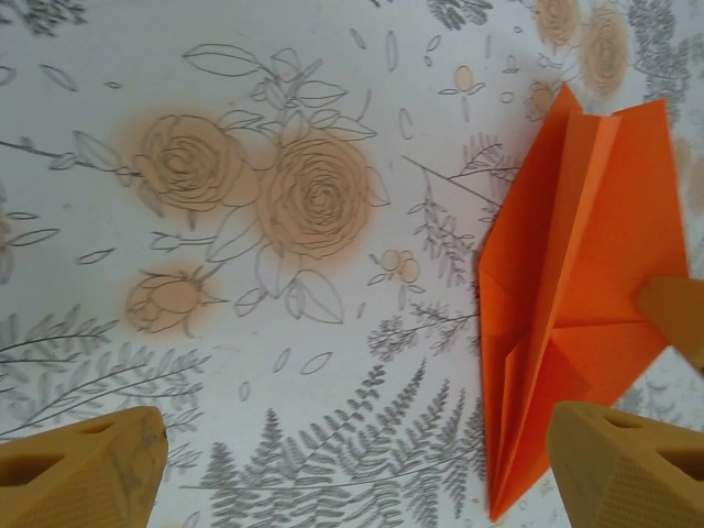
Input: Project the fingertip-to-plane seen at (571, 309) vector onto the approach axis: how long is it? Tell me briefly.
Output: Roughly 4.1 inches.
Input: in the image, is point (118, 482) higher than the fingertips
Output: No.
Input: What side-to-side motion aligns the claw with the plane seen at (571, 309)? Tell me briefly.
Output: 4.0 inches to the right, more or less.
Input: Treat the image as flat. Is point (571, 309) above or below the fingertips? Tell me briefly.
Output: In the image, point (571, 309) is above the fingertips.
